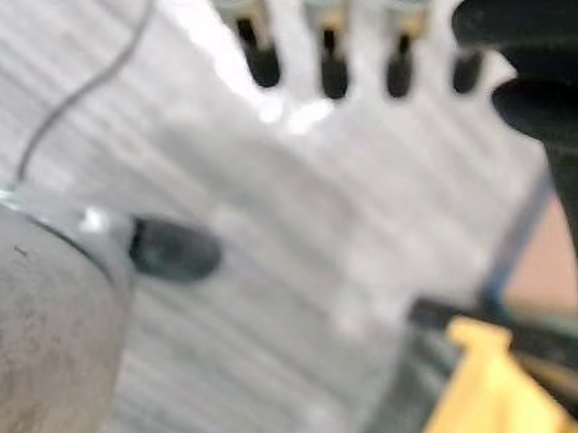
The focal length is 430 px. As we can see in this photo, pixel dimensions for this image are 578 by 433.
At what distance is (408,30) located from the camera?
13.5cm

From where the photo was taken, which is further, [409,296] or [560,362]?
[409,296]

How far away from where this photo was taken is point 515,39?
5.5 cm

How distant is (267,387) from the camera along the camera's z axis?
1.949 ft

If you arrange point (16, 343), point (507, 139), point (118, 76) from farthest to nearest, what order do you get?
point (507, 139), point (118, 76), point (16, 343)

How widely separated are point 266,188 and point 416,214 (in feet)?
0.775

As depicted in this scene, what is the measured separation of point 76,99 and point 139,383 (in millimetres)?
334

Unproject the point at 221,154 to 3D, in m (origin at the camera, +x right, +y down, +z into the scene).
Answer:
(-0.084, -0.082, 0.568)

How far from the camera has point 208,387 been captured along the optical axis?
1.882 ft

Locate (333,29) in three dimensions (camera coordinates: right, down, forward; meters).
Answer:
(0.015, -0.063, 0.140)

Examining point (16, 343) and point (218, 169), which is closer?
point (16, 343)

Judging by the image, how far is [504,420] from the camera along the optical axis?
470 mm

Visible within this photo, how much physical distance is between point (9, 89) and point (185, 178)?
0.668ft

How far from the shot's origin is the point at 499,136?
27.45 inches

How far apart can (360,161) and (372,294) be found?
0.195 m

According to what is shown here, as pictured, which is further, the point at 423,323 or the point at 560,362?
the point at 423,323

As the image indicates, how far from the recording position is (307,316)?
606mm

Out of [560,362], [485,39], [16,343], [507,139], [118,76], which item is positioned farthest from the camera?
[507,139]

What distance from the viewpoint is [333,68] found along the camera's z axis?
15.5cm

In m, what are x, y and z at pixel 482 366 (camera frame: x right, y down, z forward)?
(0.219, 0.168, 0.481)

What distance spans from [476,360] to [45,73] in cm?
58.6

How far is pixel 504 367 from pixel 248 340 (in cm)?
31.0

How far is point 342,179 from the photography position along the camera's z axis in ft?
2.013
